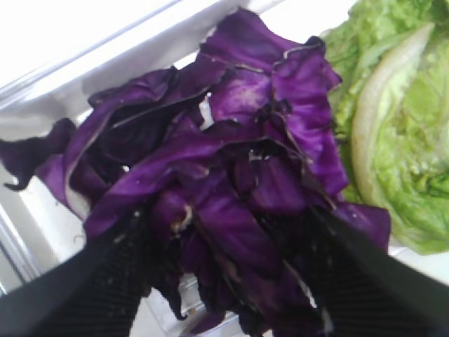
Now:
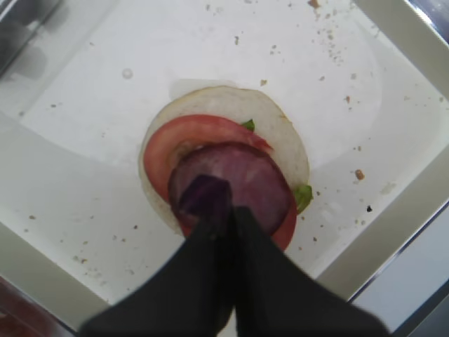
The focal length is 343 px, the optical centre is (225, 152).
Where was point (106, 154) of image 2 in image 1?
out of view
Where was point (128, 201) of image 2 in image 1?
out of view
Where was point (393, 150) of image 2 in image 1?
out of view
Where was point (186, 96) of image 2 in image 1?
out of view
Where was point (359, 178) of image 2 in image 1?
out of view
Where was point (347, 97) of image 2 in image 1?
out of view
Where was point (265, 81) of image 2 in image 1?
out of view
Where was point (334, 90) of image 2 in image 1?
out of view
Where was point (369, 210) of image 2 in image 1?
out of view
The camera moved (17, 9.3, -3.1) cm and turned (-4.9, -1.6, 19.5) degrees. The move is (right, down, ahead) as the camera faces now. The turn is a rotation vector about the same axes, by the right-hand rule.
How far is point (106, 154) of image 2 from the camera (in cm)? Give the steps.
Same point in image 1: out of view, so can't triangulate
Depth by eye ≈ 20.2 cm
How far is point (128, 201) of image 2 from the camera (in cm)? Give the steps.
Same point in image 1: out of view, so can't triangulate
Depth by eye ≈ 20.8 cm
